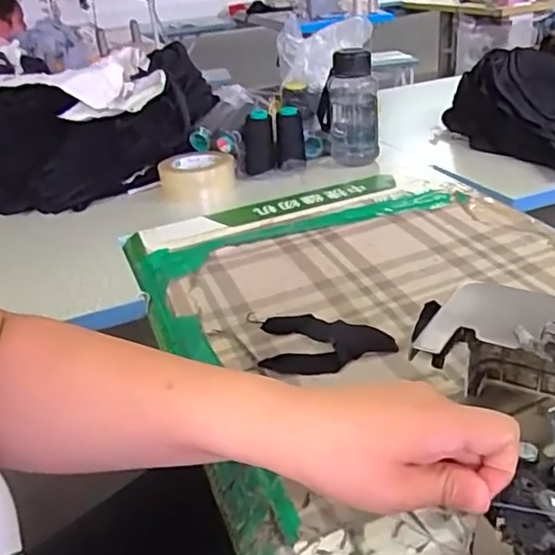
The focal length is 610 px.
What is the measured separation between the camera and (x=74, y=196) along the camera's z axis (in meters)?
1.022

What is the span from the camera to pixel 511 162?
1083 mm

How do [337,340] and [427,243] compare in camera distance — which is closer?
[337,340]

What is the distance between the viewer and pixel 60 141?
1.041m

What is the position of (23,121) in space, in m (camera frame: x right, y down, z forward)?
(-0.424, -0.261, 1.036)

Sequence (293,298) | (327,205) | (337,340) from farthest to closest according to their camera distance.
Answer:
(327,205) > (293,298) > (337,340)

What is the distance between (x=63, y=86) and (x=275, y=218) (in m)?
0.475

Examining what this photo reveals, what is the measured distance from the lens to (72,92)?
3.541 ft

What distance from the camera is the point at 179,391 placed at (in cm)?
34.1

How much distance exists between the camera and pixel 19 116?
40.83 inches

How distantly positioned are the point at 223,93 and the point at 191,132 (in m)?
0.146

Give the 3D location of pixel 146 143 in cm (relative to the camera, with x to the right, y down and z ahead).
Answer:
(-22.4, -23.0, 105.2)

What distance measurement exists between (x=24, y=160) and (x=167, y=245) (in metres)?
0.347

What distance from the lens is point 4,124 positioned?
40.36 inches

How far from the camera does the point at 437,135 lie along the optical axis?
1.237 meters

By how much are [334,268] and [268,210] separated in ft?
0.754

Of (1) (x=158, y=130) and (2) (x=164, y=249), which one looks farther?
(1) (x=158, y=130)

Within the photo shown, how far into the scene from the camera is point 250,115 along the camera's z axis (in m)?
1.063

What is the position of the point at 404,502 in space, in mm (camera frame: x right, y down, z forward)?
(63, 112, 303)

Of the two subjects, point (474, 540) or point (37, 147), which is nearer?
point (474, 540)

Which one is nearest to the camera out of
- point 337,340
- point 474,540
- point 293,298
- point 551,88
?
point 474,540

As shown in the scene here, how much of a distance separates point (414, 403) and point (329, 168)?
870mm

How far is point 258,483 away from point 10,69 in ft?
3.475
